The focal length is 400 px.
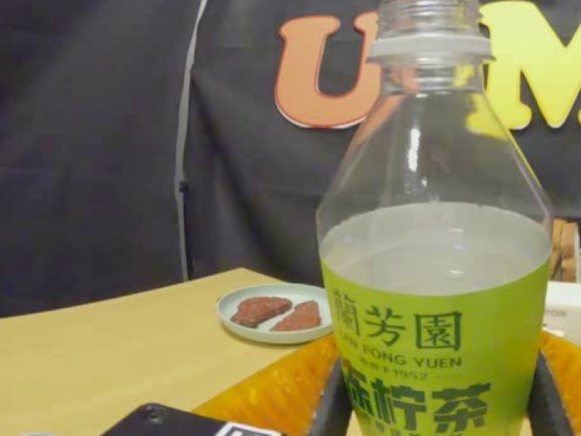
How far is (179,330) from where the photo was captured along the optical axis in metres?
0.622

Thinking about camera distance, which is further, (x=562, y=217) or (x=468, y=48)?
(x=562, y=217)

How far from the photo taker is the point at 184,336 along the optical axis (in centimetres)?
59.8

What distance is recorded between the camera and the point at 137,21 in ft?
3.093

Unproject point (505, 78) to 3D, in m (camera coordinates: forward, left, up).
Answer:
(0.572, -0.350, 0.273)

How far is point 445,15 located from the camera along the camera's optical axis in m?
0.085

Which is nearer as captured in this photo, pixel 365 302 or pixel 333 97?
pixel 365 302

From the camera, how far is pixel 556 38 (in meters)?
0.505

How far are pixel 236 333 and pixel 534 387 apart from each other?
55.3 cm

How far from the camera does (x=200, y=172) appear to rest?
1.043m

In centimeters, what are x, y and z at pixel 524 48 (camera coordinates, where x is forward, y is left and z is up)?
(54.4, -37.9, 33.5)

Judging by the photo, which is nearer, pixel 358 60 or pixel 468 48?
pixel 468 48

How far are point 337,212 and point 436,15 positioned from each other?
63mm

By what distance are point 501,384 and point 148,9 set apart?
3.975 feet

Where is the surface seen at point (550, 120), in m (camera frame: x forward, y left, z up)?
(0.531, -0.409, 0.178)

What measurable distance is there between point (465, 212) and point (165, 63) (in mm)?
1121

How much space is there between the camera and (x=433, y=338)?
8.7 centimetres

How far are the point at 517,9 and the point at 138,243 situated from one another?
3.504 ft

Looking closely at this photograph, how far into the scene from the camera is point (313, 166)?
0.813m

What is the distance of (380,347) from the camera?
3.80 inches

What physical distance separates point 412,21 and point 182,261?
1.099m

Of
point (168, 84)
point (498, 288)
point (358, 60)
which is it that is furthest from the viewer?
point (168, 84)

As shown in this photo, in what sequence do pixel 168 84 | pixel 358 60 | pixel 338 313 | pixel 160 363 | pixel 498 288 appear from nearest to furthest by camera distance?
1. pixel 498 288
2. pixel 338 313
3. pixel 160 363
4. pixel 358 60
5. pixel 168 84
